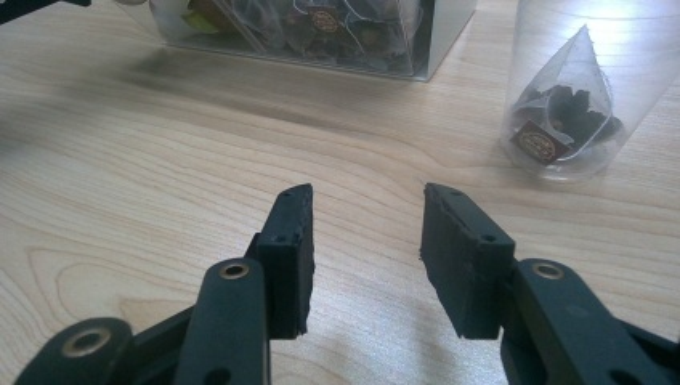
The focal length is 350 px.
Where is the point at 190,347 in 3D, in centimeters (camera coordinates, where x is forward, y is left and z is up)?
(5.0, 2.2, -2.3)

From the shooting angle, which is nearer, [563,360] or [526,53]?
[563,360]

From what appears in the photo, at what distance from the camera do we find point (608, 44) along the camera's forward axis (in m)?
0.113

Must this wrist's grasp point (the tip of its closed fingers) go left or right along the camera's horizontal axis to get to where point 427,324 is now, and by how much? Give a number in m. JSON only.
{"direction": "right", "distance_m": 0.023}

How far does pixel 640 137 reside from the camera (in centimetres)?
17.1

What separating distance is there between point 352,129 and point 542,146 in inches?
3.92

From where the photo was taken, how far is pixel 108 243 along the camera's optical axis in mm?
170

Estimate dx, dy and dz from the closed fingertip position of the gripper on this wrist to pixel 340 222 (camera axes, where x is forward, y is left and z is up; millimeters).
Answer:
(48, 8, -7)

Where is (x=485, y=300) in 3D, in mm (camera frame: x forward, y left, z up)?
(75, -31, -23)

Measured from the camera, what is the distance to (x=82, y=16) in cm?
44.2

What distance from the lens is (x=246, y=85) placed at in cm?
25.9

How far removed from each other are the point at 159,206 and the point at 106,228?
0.089ft

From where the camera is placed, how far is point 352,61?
0.238m

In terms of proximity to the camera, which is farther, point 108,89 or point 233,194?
point 108,89

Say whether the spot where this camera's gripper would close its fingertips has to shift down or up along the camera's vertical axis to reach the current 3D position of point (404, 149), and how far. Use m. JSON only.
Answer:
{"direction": "up", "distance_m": 0.029}

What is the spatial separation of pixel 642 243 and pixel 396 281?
0.096 m

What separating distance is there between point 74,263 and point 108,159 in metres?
0.079

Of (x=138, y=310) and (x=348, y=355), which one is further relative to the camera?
(x=138, y=310)

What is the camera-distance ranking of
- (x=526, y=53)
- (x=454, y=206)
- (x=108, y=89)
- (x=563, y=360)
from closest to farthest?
(x=563, y=360), (x=454, y=206), (x=526, y=53), (x=108, y=89)

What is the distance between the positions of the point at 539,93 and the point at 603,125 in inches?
1.08

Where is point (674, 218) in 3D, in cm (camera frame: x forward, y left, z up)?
(13.9, -13.4, -1.1)

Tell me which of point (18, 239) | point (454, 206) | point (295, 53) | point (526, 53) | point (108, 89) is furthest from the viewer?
point (108, 89)

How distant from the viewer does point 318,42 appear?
0.231m

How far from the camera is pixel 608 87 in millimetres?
125

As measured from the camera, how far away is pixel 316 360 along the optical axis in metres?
0.121

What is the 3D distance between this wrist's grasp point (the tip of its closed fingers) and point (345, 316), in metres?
0.044

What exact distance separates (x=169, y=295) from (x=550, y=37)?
7.03 inches
